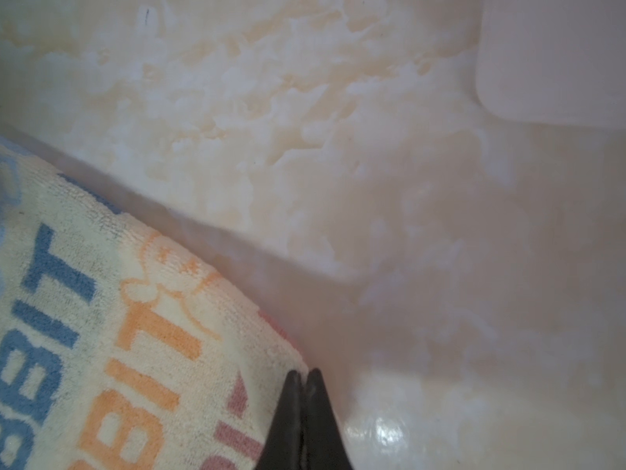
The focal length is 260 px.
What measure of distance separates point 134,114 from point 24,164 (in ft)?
0.197

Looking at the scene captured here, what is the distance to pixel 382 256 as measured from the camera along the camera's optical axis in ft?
0.408

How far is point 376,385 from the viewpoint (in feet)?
0.408

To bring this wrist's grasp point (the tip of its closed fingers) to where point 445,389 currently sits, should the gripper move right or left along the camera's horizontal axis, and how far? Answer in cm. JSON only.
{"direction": "right", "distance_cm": 6.5}

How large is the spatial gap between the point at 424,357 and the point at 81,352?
17.1 cm

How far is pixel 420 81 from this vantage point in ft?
0.405

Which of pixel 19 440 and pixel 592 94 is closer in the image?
pixel 592 94

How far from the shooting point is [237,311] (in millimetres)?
116

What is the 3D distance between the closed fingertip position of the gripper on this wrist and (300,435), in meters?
0.024

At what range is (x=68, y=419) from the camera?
0.428 ft

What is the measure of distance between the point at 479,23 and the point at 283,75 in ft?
0.296

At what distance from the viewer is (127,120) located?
0.447 feet

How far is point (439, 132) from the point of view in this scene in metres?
0.123

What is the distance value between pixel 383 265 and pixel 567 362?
3.38 inches

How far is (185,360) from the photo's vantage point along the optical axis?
12.6 centimetres

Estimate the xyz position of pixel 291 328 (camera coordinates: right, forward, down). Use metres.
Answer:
(-0.011, 0.128, 0.043)

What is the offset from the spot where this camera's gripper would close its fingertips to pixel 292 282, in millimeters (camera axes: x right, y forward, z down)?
(-5, 34, -29)

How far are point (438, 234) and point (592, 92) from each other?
0.079 metres

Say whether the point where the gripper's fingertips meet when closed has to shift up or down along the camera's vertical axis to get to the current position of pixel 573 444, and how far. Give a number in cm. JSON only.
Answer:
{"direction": "down", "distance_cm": 3.4}

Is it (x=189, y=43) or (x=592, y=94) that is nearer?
(x=592, y=94)

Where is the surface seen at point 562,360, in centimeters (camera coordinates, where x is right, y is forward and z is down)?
(10.8, 11.8, 5.1)

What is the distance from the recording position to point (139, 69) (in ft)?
0.446

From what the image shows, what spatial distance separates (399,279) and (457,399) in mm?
56

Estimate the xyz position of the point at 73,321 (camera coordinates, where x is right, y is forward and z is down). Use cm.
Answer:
(-12.4, 13.0, 4.2)
